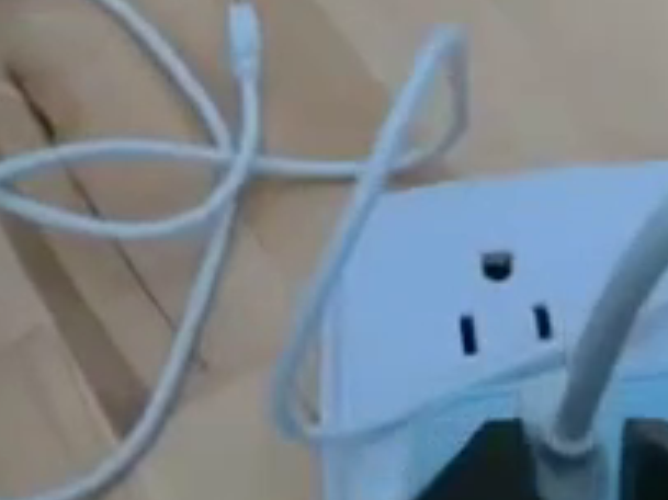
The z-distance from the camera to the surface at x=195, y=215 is 0.233 m.
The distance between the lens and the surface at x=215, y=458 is 0.207 m.
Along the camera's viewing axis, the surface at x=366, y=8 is 0.260 m out.
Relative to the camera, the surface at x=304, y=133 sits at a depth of 0.243 m.
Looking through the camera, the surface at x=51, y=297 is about 0.225 m away.
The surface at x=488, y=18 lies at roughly 0.258 m from the camera.
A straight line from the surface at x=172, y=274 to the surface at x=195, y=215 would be 0.015 m long.
